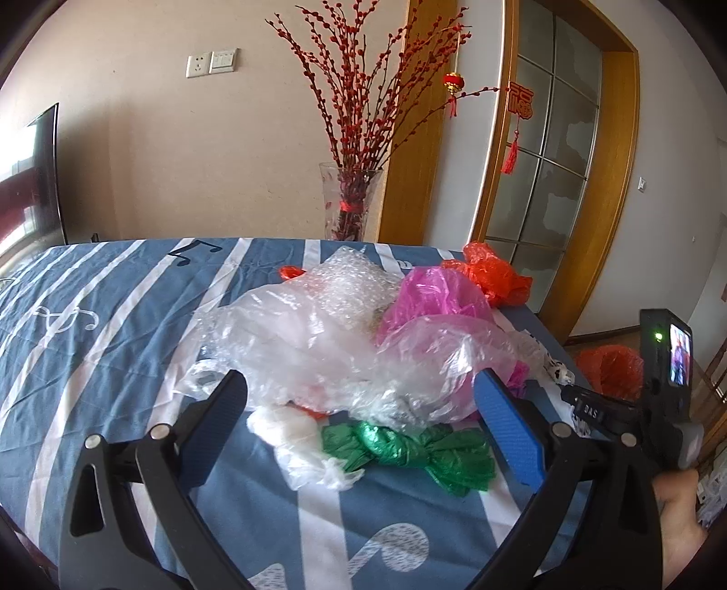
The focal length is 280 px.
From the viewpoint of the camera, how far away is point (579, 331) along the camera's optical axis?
147.4 cm

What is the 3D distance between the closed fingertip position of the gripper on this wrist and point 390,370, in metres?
0.027

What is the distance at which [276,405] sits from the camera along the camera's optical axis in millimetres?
189

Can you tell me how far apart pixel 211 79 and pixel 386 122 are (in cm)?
61.7

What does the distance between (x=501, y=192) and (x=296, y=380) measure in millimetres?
1395

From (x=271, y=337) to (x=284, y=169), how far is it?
2.552ft

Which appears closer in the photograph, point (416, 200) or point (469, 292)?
point (469, 292)

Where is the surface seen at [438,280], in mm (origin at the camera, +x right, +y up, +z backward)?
(73, 16, -258)

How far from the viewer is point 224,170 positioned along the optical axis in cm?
74.7

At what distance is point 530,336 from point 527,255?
1.441 m

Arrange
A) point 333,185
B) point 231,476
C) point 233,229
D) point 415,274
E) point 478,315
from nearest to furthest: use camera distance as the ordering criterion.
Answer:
1. point 231,476
2. point 478,315
3. point 415,274
4. point 333,185
5. point 233,229

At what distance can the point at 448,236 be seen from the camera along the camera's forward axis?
98.2 cm

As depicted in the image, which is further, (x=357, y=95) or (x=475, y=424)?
(x=357, y=95)

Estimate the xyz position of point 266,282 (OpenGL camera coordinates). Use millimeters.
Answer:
(-133, 20, -374)

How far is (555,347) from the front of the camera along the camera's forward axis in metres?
0.318

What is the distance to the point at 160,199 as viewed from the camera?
0.745 m

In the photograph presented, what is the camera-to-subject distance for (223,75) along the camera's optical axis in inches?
22.34

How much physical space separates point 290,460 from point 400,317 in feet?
0.479

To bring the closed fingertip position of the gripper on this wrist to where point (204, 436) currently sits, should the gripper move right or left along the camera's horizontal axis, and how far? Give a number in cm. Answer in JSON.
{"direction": "left", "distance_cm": 4.9}

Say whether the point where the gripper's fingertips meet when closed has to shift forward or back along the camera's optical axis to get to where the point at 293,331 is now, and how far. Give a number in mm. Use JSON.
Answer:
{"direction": "forward", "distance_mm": 24}

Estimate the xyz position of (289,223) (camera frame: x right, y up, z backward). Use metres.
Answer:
(-0.238, 0.242, -0.882)

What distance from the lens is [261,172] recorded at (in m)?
0.775

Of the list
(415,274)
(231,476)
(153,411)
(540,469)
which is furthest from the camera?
(415,274)

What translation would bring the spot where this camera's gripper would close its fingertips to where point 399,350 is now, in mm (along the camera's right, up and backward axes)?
(21, 6, -15)

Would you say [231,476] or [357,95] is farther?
[357,95]

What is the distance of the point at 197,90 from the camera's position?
1.888 ft

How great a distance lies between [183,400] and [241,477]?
3.49 inches
